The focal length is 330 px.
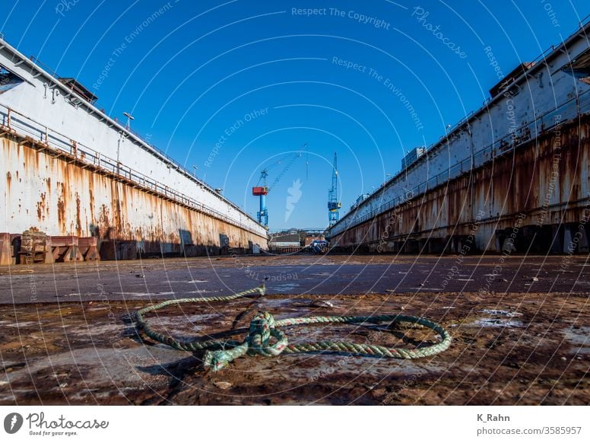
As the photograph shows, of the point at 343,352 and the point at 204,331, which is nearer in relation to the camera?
the point at 343,352

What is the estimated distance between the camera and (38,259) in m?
13.6

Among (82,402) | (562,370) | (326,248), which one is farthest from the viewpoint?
(326,248)

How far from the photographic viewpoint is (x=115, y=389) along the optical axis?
141 centimetres

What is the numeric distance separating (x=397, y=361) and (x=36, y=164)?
18.4m

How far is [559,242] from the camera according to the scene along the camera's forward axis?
13142 millimetres

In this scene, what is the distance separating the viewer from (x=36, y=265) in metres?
12.4

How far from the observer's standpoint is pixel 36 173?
49.0 ft

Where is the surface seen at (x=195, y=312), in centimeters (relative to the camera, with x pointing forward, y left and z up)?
(318, 97, -88)

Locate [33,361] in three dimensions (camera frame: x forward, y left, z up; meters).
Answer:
(1.78, 1.41, -0.76)

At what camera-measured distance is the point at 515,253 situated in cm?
1476

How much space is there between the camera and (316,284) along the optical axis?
18.5 feet

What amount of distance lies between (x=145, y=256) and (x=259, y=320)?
24.2 m

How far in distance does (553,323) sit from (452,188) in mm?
21107

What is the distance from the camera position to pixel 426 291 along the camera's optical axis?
4.41 metres

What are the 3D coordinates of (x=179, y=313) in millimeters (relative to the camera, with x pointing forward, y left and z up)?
(3118, 1090, -875)

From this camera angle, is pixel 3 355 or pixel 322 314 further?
pixel 322 314

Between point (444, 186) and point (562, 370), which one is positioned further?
point (444, 186)

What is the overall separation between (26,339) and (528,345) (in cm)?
323

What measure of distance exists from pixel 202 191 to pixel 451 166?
31605mm

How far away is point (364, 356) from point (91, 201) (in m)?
20.6

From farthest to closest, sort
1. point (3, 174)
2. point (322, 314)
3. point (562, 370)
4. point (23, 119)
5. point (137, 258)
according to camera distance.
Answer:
point (137, 258) > point (23, 119) > point (3, 174) > point (322, 314) > point (562, 370)

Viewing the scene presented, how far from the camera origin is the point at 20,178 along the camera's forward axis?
14.1 m
